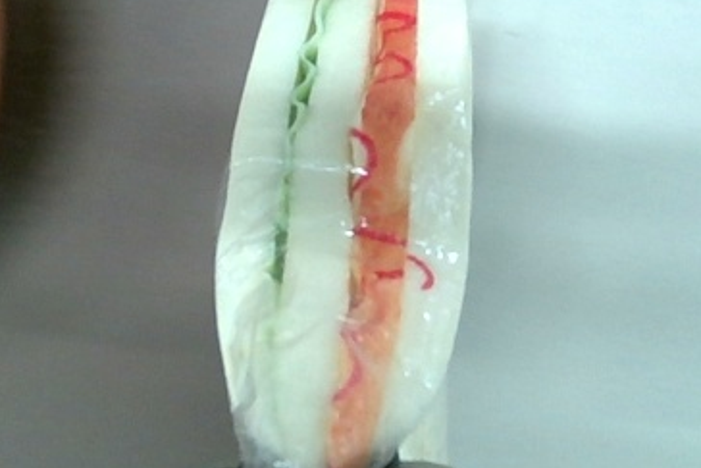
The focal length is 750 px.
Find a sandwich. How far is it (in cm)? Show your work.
Position in the image: (347, 276)
Edges: (216, 259), (467, 259)
Span in the image = 467 - 216 = 251 px
Real span ~ 4.7 cm
Distance from the camera = focal length * real span / span in the image = 750 * 4.7 / 251 = 14.0 cm
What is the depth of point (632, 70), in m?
0.29
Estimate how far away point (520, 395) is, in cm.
32.9
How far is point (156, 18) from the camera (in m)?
0.29
